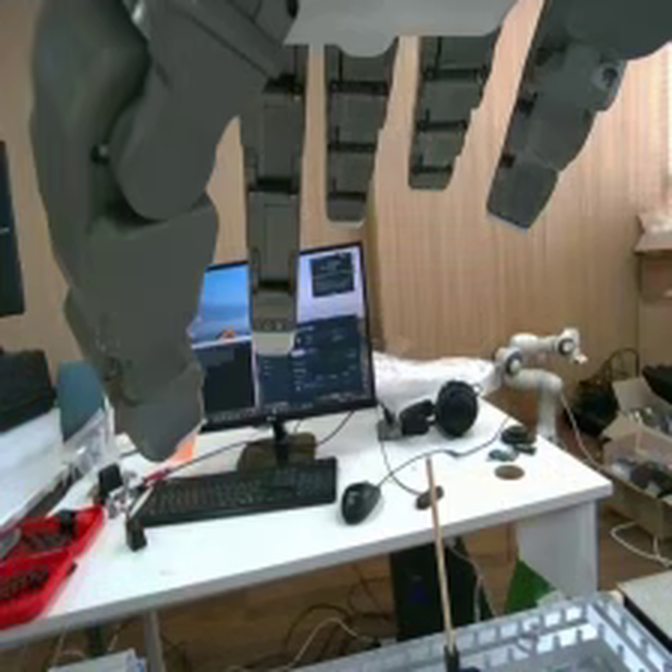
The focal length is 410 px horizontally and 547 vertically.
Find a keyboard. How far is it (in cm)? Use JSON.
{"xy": [310, 484], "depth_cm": 88.4}
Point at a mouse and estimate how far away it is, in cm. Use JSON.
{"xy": [358, 502], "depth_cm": 77.0}
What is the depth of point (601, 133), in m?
2.747
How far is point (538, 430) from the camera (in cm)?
261.1
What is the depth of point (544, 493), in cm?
76.1
